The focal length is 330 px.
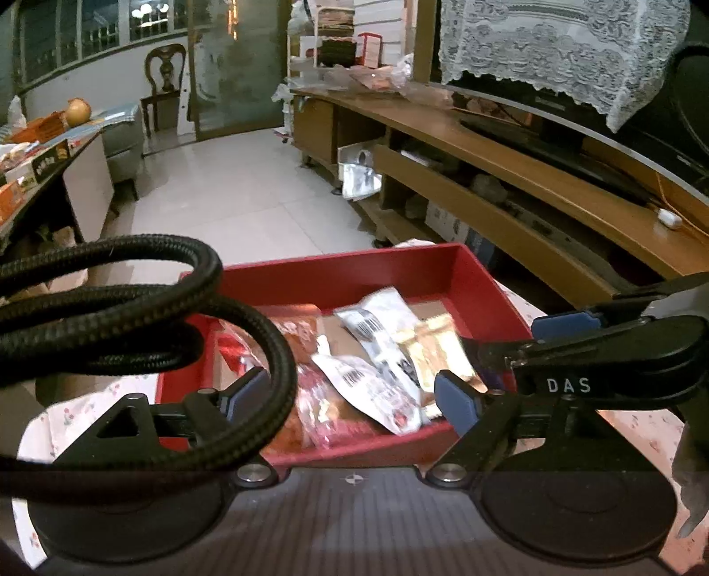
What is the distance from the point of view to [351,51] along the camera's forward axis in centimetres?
112.8

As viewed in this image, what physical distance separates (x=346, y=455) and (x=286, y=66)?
8.907 feet

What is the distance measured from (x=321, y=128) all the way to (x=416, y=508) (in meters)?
1.299

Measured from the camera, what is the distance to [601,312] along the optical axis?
16.6 centimetres

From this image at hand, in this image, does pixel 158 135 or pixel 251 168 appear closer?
pixel 251 168

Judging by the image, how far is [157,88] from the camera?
2.421 meters

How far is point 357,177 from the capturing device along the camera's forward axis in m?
0.937

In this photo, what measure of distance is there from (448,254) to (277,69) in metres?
2.514

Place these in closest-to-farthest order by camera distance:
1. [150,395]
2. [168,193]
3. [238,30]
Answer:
[150,395] → [168,193] → [238,30]

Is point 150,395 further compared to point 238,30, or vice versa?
point 238,30

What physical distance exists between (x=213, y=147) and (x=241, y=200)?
3.356ft

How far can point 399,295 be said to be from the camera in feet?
1.100

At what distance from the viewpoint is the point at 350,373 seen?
229 millimetres

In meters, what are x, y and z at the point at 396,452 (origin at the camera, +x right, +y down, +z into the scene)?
(0.024, 0.094, 0.186)

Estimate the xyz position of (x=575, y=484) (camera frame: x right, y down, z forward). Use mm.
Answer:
(44, 37, 47)

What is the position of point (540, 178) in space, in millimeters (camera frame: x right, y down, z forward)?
(275, -180, 415)

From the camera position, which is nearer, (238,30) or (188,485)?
(188,485)

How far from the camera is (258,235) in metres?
1.009

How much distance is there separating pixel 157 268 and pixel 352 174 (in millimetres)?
655

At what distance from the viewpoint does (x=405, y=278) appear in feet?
1.132

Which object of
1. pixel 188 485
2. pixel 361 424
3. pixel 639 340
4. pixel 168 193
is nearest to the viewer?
pixel 188 485

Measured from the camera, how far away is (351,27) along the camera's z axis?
120.1 centimetres

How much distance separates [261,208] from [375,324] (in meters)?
1.001
